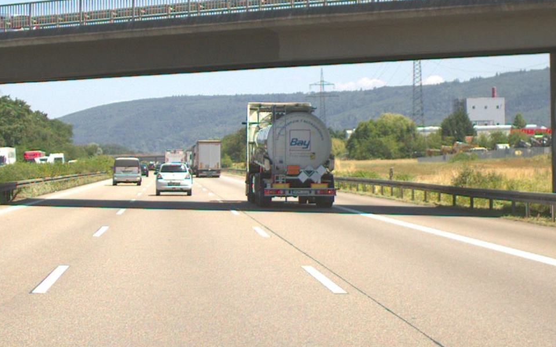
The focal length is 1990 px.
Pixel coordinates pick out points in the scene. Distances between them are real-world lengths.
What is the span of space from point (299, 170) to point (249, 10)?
219 inches

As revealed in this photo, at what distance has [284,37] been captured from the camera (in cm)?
6605

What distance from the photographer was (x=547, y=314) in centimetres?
1989

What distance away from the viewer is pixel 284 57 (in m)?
66.2

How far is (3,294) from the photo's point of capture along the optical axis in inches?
880

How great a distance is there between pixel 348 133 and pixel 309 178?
10.1 ft

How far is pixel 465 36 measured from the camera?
6163cm

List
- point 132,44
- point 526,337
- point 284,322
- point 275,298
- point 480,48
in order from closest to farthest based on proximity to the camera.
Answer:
point 526,337
point 284,322
point 275,298
point 480,48
point 132,44

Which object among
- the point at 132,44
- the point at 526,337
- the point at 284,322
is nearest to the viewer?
the point at 526,337

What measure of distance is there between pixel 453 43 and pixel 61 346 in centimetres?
4660

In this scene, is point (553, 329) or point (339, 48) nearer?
point (553, 329)

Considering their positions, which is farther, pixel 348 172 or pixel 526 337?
pixel 348 172

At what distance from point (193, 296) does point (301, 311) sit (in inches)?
92.1

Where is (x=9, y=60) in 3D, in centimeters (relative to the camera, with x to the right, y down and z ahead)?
(-1014, -425, 7469)

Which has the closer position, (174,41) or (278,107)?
(174,41)

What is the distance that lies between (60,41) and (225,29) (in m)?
7.59

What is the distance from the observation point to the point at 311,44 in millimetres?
65422

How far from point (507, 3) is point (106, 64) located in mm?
18196

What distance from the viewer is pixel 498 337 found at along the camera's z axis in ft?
57.4

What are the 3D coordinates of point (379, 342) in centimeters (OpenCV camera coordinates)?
(86, 142, 1687)

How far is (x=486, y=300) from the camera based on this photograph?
21.9 metres

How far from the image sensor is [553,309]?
20813 millimetres

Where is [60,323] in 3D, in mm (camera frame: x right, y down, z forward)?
(-2045, 1403, 18627)
